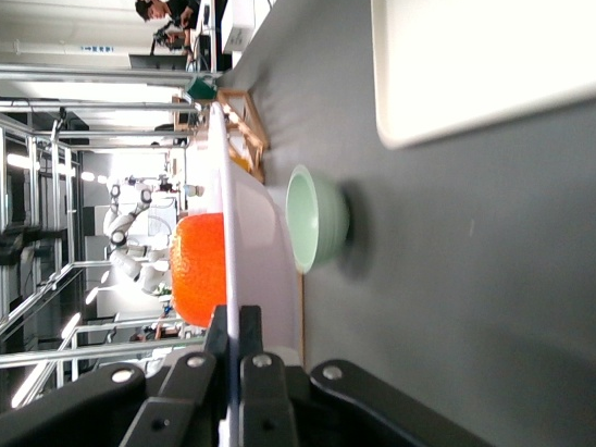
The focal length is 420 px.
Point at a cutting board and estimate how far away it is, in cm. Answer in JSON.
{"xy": [487, 11], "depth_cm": 29.8}
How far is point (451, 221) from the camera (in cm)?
34.4
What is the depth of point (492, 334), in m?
0.303
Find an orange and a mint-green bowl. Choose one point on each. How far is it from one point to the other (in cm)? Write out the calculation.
Orange: pixel (197, 248), depth ≈ 20.9 cm
Mint-green bowl: pixel (315, 202), depth ≈ 49.7 cm
Offset in the image plane ≈ 9.9 cm
Depth offset = 49.7 - 20.9 = 28.8 cm
Straight-line distance = √(offset in the image plane² + depth offset²) = √(9.9² + 28.8²) = 30.5 cm
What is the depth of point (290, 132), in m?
0.772
